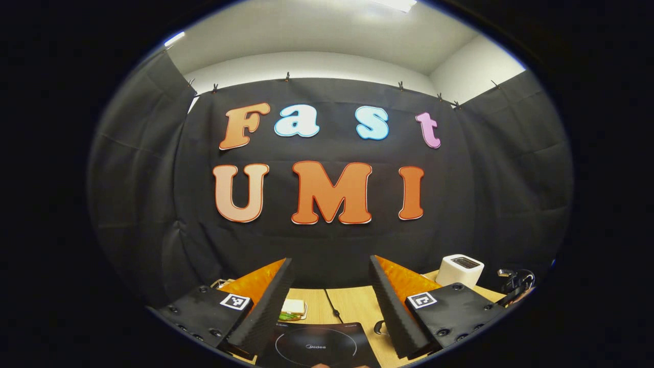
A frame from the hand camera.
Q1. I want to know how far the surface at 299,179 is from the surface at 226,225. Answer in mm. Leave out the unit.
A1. 453

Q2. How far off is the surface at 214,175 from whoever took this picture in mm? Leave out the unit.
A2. 677

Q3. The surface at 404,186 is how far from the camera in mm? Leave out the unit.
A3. 685

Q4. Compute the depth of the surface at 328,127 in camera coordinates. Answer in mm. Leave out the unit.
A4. 726

